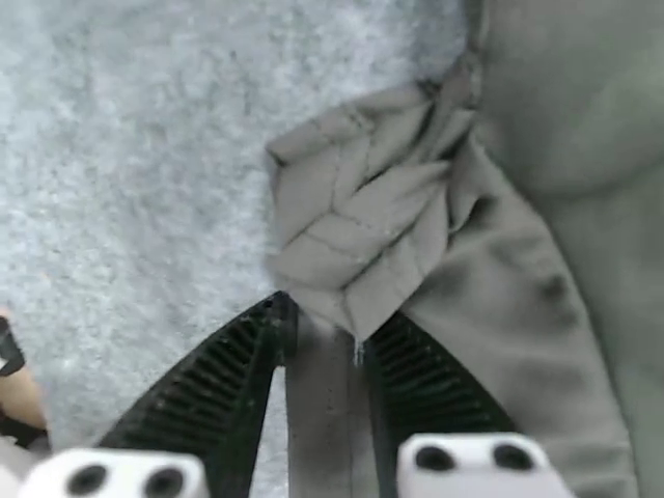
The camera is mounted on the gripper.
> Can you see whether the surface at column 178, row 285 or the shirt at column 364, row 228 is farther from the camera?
The surface at column 178, row 285, it's more distant.
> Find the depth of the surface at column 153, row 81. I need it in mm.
98 millimetres from the camera.
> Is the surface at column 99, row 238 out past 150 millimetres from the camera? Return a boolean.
False
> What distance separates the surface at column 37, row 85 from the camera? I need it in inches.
The surface at column 37, row 85 sits about 4.0 inches away.
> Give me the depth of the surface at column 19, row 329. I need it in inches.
Its depth is about 5.5 inches.
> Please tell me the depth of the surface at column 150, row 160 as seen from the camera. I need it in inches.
4.2 inches, roughly.
